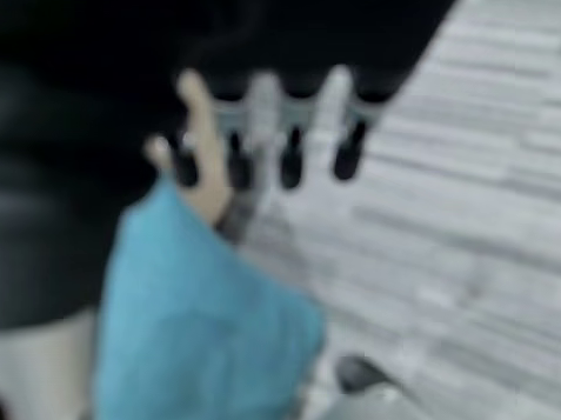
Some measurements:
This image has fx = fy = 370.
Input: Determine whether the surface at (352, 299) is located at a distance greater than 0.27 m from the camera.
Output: yep
